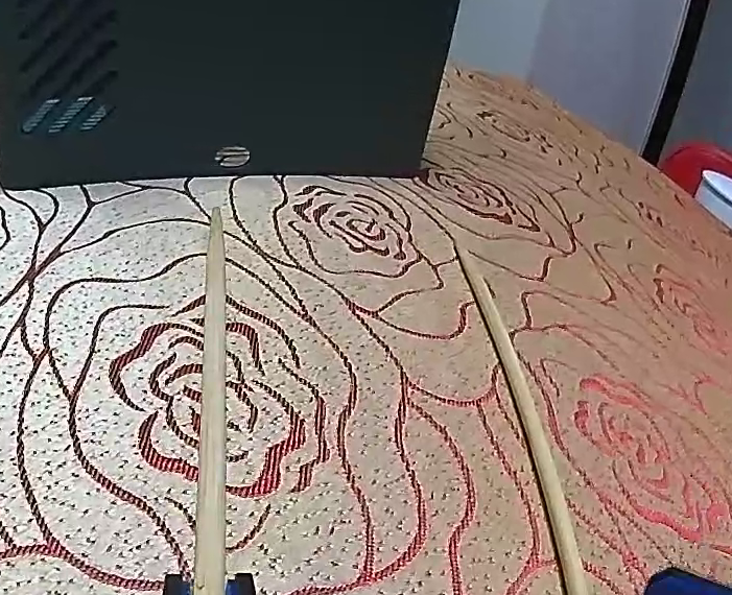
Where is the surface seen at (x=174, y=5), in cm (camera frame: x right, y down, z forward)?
(-6.7, -12.1, 23.3)

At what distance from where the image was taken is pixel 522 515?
162 mm

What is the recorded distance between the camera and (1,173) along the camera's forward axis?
0.794ft

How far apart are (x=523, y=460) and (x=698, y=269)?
254mm

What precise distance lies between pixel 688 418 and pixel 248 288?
0.173 m

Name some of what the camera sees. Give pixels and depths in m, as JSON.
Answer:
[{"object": "black utensil holder", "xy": [230, 51], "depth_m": 0.256}]

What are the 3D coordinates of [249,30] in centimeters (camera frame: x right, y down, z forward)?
(-4.2, -11.4, 25.4)

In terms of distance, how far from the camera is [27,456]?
13.5 cm

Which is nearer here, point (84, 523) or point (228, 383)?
point (84, 523)

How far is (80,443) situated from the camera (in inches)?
5.64

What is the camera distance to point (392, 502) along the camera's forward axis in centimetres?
15.4

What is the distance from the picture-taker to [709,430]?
0.224 metres

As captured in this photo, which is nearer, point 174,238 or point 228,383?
point 228,383

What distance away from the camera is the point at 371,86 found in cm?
29.6

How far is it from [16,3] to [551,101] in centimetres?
55.2

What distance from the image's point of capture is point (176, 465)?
0.478 ft

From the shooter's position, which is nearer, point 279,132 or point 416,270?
point 416,270

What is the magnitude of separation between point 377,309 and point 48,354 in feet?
0.362
